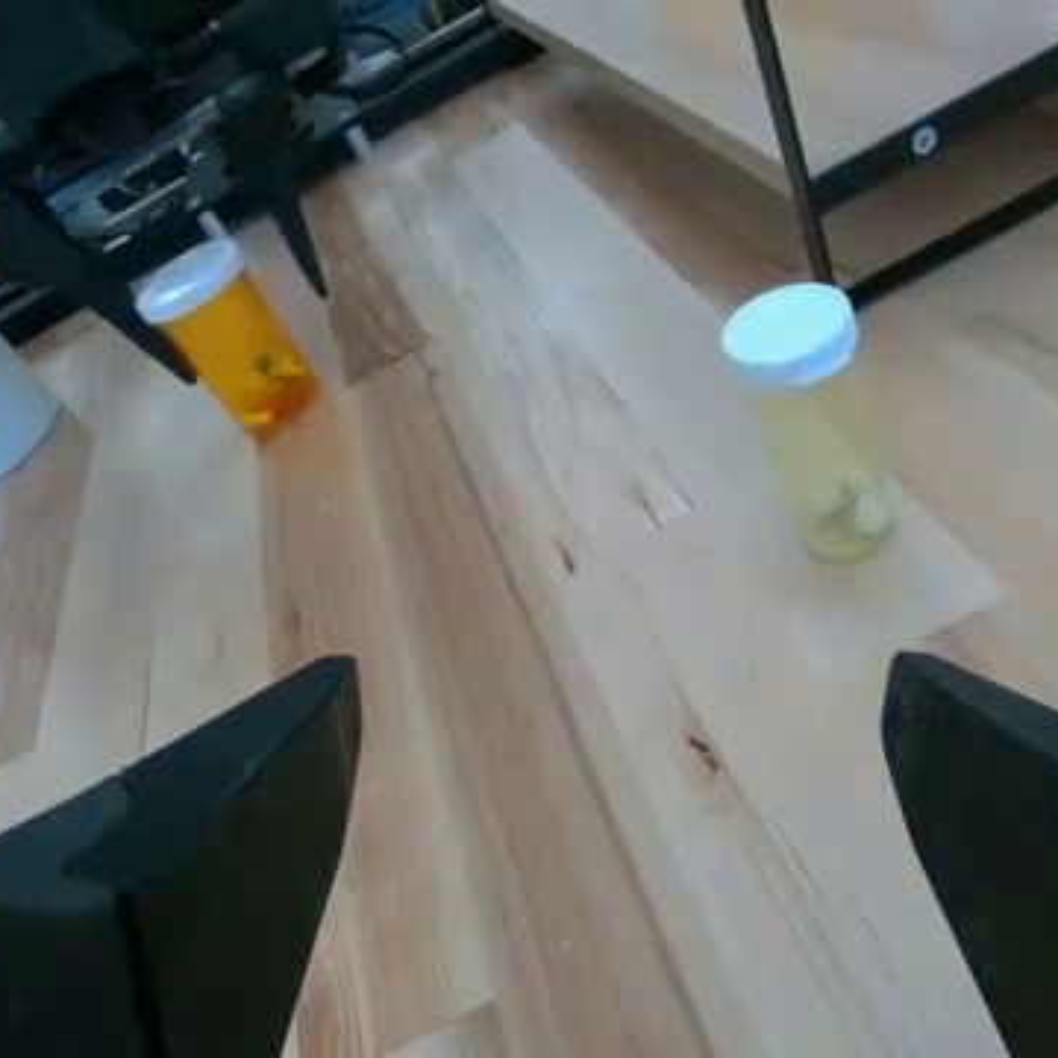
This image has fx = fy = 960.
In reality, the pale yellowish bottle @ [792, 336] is 2.3 centimeters wide.
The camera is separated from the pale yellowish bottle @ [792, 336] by 18.9 centimeters.
